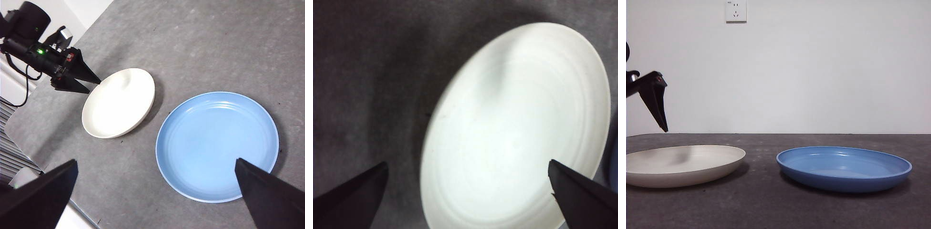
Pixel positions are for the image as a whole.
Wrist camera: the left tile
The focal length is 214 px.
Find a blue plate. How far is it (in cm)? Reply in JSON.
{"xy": [216, 142], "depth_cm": 37.1}
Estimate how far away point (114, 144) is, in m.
0.47
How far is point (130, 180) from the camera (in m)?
0.41
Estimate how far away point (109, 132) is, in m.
0.48
